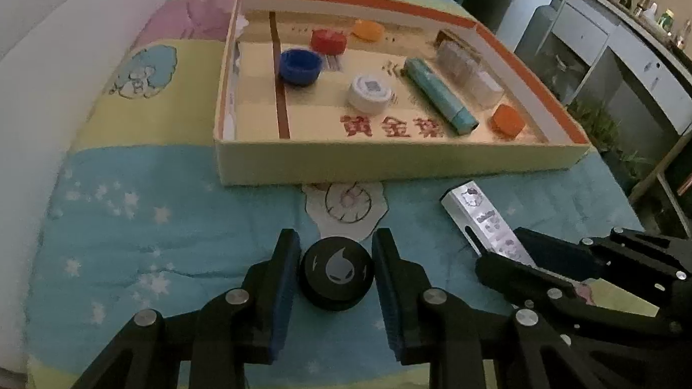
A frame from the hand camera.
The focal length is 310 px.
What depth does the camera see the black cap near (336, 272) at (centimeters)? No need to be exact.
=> It's 12 cm away.
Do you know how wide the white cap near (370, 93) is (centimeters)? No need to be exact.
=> The white cap near (370, 93): about 3 cm.
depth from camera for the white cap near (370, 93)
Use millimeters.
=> The camera is 206 mm from the white cap near (370, 93).
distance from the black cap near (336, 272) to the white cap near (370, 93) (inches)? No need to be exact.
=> Roughly 5 in.
